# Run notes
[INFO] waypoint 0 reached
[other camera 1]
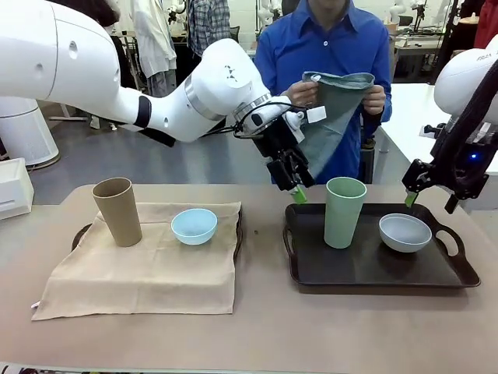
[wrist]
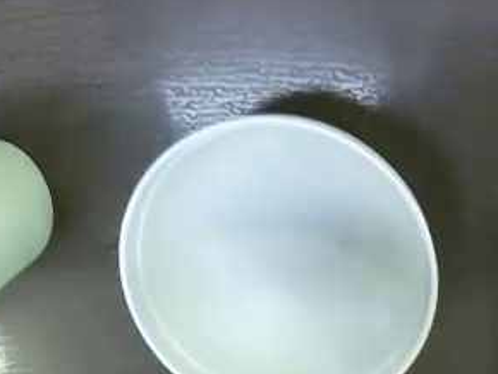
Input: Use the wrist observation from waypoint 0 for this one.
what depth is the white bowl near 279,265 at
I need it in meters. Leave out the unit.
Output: 0.261
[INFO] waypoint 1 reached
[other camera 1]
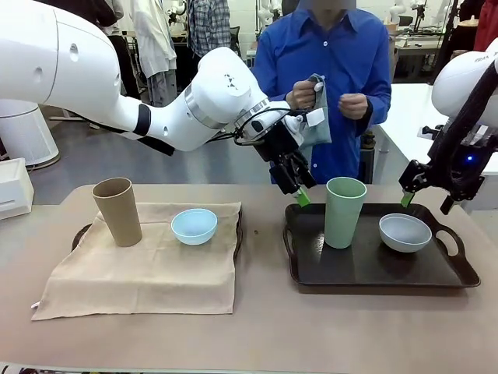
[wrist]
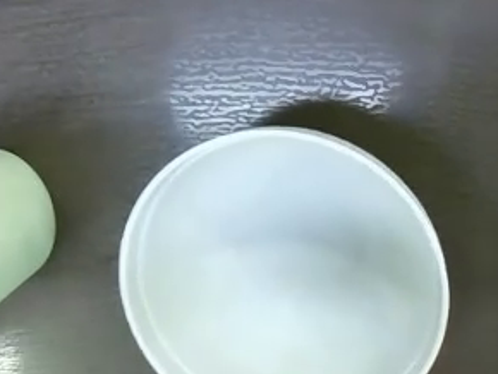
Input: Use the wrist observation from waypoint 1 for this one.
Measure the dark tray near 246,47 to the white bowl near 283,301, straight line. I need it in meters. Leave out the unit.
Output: 0.104
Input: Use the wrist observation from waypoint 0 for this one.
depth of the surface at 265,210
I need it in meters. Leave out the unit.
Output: 0.256
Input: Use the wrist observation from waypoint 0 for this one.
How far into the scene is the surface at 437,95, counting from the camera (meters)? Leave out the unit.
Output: 0.235
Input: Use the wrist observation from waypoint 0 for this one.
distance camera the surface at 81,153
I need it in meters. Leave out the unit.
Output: 0.279
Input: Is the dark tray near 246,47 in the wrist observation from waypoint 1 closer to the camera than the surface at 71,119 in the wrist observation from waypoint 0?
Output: Yes
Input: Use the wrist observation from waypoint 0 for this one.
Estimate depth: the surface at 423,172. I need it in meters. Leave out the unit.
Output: 0.243
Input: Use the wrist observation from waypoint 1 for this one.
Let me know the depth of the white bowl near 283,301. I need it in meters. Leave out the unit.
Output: 0.253
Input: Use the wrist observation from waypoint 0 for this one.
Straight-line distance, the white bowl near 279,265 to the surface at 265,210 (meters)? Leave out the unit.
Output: 0.025
